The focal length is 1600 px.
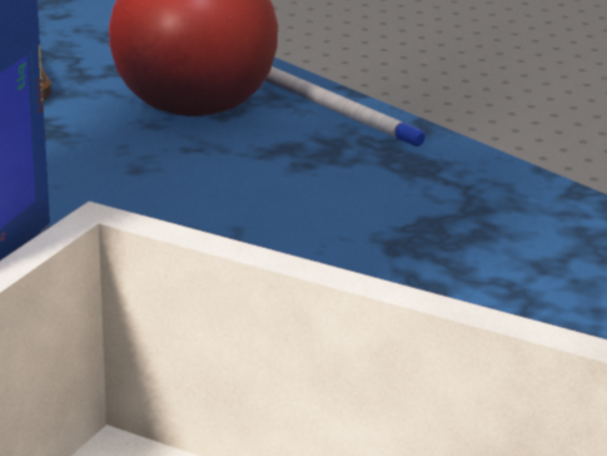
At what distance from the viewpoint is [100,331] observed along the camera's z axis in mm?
490

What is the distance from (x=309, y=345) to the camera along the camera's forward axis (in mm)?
455

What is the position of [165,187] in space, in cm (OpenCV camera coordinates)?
(-5.8, -1.7, 67.0)

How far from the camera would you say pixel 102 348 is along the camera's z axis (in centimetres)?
49.3

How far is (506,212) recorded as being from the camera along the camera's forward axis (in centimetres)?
65.6

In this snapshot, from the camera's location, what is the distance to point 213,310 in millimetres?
466

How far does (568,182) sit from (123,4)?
0.691 ft

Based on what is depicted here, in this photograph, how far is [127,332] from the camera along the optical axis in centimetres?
48.6

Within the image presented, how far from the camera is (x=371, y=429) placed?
1.497 ft

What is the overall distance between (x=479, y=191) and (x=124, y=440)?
0.23 m

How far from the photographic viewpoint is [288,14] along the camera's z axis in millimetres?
2939

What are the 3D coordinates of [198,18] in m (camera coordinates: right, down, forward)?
(-0.046, -0.091, 0.693)

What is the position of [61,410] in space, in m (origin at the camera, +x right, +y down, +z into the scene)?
(-0.073, 0.055, 0.480)

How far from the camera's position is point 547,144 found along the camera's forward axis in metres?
2.44
